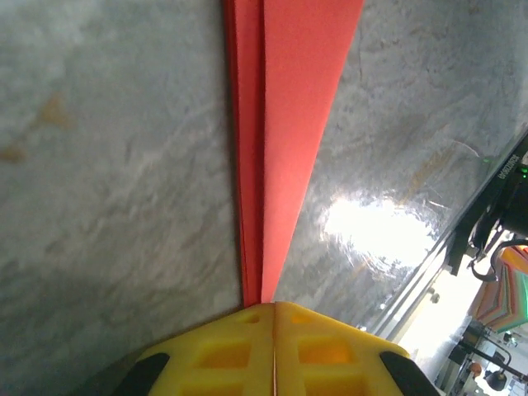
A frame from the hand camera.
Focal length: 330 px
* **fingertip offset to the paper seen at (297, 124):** Right 1 cm / up 5 cm / forward 1 cm
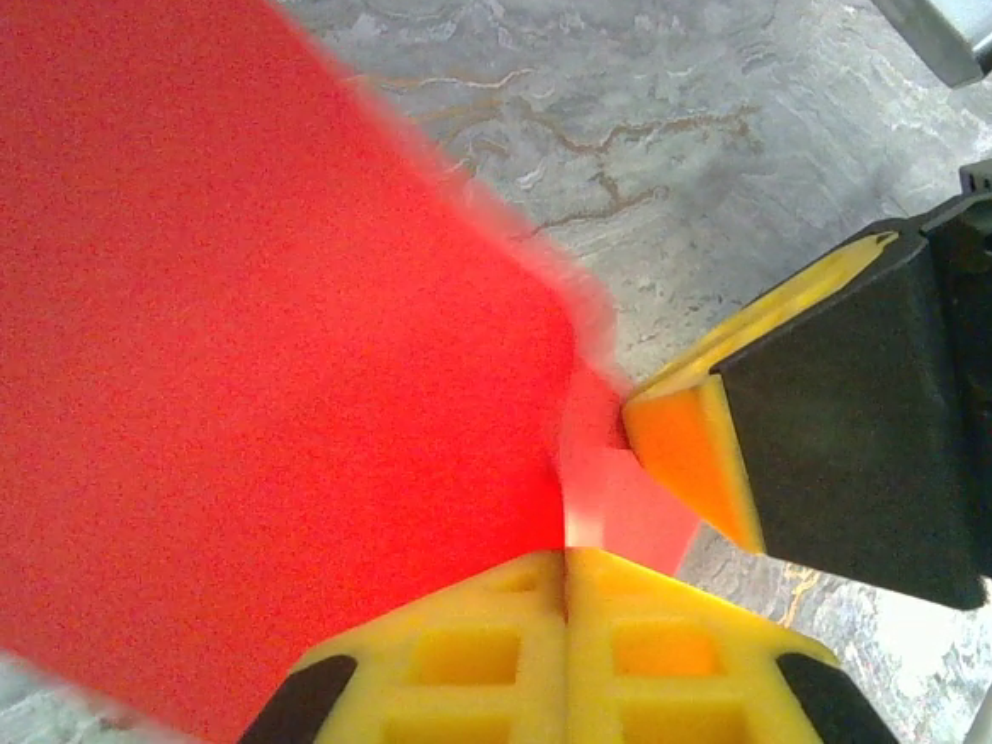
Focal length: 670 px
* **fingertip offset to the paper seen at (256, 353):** Left 5 cm / up 2 cm / forward 3 cm
